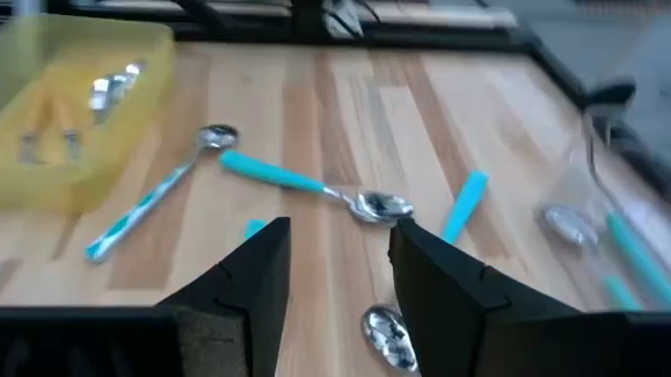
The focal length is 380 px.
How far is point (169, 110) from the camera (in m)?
0.453
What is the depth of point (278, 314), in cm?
8.7
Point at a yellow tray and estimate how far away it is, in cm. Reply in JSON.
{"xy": [46, 53], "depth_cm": 49.0}
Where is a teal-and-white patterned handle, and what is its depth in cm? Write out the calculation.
Location: (97, 249)
Opposite edges: (88, 259), (179, 179)
Span in the image = sqrt((179 - 88)**2 + (259 - 179)**2) = 121 px
Physical span ~ 10.5 cm
Depth = focal length * physical span / span in the image = 380 * 10.5 / 121 = 33.0 cm
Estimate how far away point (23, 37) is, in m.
0.457
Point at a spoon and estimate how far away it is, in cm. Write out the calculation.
Location: (216, 135)
Opposite edges: (85, 254), (228, 126)
Span in the image = sqrt((228 - 85)**2 + (254 - 126)**2) = 192 px
Physical span ~ 19.4 cm
Depth = focal length * physical span / span in the image = 380 * 19.4 / 192 = 38.4 cm
